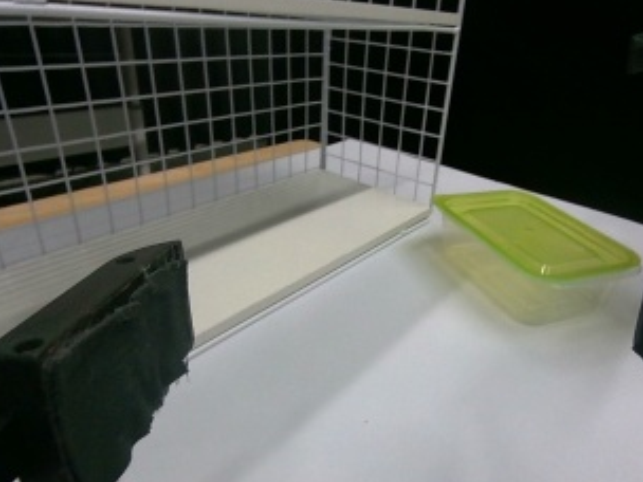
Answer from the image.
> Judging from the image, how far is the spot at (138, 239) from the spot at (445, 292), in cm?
Close to 25.1 cm.
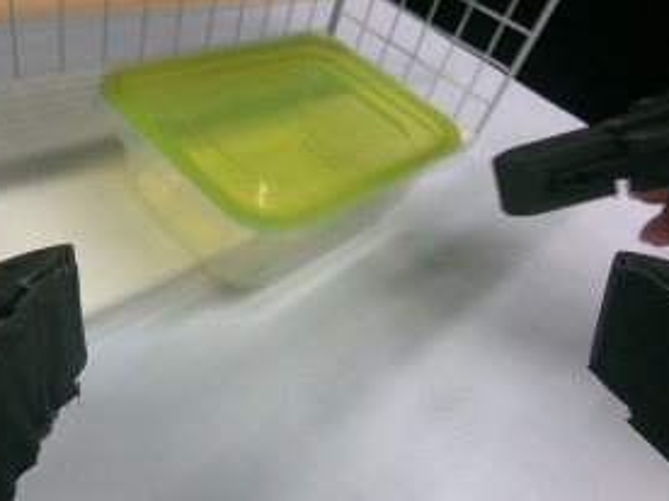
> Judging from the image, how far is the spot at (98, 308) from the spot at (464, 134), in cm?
Close to 28.8 cm.
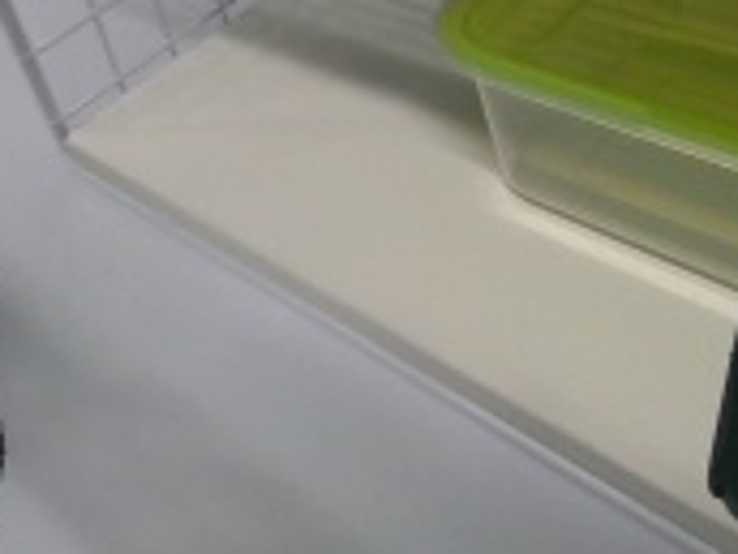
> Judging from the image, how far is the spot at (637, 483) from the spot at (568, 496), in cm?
Close to 1.6 cm.
